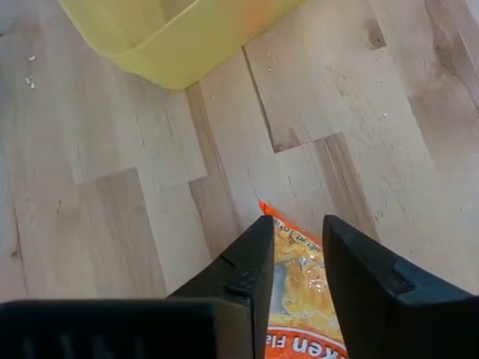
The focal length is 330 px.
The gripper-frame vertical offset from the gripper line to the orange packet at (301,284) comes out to 4.5 cm down.
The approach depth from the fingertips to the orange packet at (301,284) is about 3.2 cm.
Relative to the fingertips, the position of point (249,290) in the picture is lower.
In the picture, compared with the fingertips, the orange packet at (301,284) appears lower.
